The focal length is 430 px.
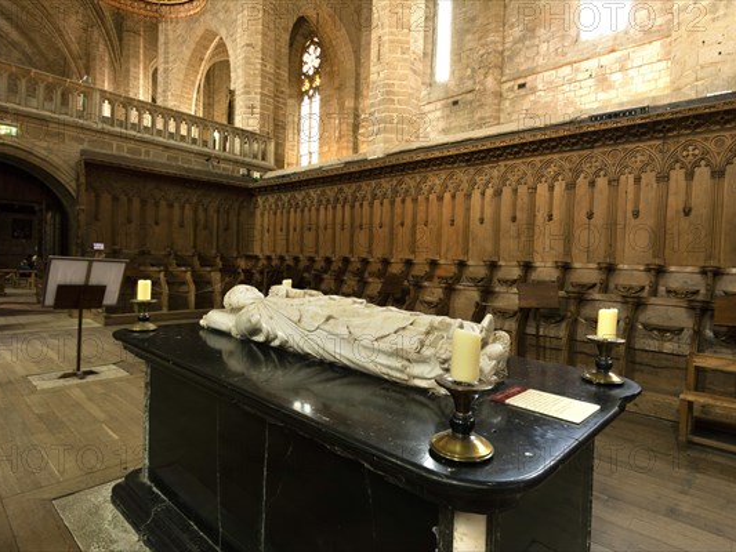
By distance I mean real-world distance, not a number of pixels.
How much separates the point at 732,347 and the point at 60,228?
51.6 feet

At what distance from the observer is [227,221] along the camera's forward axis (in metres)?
10.2

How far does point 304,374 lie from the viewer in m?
1.71

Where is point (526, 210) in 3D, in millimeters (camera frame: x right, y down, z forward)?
(2109, -870, 5611)

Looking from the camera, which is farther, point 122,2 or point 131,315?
point 122,2

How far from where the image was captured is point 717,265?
13.5ft

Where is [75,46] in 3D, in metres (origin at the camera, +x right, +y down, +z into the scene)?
(-11.79, -9.27, 17.46)

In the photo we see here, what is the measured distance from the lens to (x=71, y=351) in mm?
5121

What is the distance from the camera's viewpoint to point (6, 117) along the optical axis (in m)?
7.93

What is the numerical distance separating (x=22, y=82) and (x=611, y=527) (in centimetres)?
1113

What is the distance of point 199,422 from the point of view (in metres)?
1.94

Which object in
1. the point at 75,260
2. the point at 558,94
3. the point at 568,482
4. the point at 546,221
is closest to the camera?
the point at 568,482

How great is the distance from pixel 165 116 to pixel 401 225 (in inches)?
272

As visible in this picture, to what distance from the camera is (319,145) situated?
15.0 m

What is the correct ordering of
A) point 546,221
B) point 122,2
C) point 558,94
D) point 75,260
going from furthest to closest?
point 122,2
point 558,94
point 546,221
point 75,260

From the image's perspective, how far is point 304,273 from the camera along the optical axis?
8153mm

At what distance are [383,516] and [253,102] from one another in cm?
1167

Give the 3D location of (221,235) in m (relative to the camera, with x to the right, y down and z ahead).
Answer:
(-3.42, -0.95, 10.07)

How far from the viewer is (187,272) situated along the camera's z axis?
7.76 meters

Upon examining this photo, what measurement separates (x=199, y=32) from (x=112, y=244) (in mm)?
8746

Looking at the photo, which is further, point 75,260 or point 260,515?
point 75,260

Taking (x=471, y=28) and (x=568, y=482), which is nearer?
(x=568, y=482)

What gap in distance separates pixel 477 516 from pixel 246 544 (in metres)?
1.09
